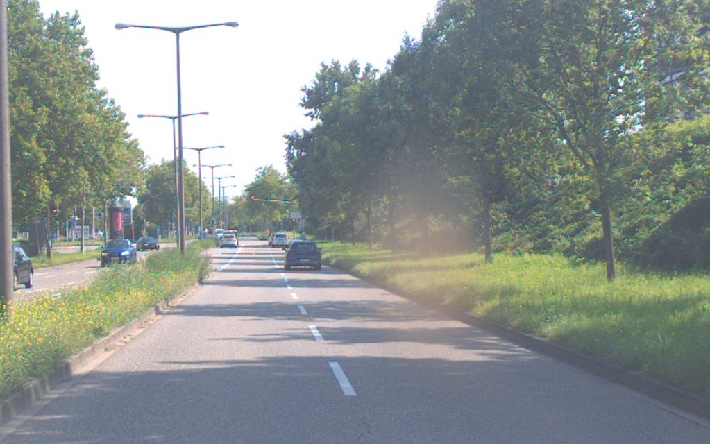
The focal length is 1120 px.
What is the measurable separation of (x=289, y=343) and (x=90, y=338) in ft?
11.7

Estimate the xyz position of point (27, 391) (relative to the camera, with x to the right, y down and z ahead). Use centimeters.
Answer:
(-295, 145, 993)

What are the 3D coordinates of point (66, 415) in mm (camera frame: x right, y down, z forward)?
(-2475, 1593, 9515)

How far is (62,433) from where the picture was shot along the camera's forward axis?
346 inches

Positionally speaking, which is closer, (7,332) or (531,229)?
(7,332)

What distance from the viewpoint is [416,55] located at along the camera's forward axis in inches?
1622

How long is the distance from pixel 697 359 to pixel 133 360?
668cm

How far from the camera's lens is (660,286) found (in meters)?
23.1

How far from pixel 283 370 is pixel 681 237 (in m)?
18.1

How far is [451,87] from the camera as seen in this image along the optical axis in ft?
84.1

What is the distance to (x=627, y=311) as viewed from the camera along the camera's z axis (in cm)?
1780

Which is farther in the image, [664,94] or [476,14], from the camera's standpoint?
[476,14]

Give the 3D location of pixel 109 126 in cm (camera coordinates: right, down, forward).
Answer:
(-1731, -642, 7828)

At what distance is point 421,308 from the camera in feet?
82.6

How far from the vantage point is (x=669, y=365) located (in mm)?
11637

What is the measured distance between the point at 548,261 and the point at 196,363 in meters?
23.8

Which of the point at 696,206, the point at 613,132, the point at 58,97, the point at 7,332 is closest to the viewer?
the point at 7,332

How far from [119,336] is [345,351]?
3617 millimetres

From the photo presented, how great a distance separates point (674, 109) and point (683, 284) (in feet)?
11.6

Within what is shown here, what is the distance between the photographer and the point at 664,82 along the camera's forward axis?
82.5ft

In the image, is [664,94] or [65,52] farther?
[65,52]

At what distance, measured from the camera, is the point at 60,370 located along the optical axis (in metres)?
11.4

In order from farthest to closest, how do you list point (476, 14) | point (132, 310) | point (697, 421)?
point (476, 14)
point (132, 310)
point (697, 421)
